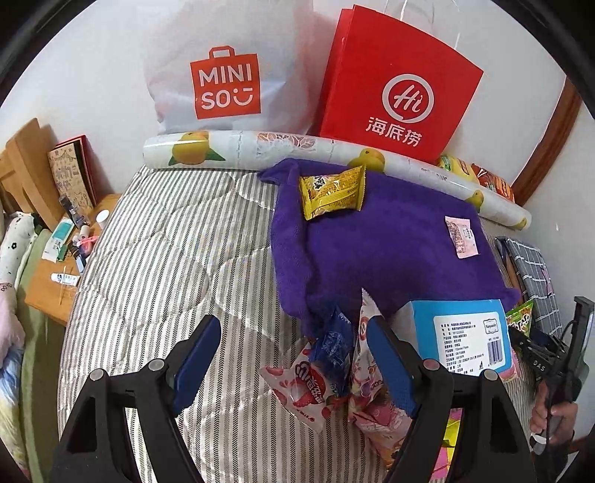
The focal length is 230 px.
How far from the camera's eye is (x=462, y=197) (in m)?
0.323

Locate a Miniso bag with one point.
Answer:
(227, 71)

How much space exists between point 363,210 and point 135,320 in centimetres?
30.9

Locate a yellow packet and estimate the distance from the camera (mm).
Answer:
(331, 191), 249 mm

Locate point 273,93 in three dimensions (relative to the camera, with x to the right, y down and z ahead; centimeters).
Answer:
(-2.6, -20.8, 23.3)

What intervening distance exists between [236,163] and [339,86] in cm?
18.2

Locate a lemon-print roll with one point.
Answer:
(260, 147)

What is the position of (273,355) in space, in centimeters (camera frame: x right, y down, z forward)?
(-1.8, 8.6, 19.0)

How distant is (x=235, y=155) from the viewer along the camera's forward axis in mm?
276

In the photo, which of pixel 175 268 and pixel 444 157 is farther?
pixel 444 157

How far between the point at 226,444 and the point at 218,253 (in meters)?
0.189

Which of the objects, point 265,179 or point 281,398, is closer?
point 281,398

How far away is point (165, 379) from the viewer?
0.209ft

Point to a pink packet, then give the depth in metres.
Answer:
(366,401), 0.146 metres

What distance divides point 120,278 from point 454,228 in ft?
1.543

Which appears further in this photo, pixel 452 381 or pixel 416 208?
pixel 416 208

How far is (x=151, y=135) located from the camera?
0.378m

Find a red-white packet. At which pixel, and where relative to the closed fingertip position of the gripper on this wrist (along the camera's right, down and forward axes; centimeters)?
[305, 386], offset (0.9, 6.6, 2.9)

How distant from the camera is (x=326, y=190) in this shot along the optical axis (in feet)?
0.822

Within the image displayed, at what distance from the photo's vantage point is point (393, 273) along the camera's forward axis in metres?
0.253

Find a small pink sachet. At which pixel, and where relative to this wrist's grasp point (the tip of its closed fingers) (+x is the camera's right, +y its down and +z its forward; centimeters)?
(461, 236), offset (26.9, -7.0, 16.3)

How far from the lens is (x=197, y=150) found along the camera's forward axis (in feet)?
0.864

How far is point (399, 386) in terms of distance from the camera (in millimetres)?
70
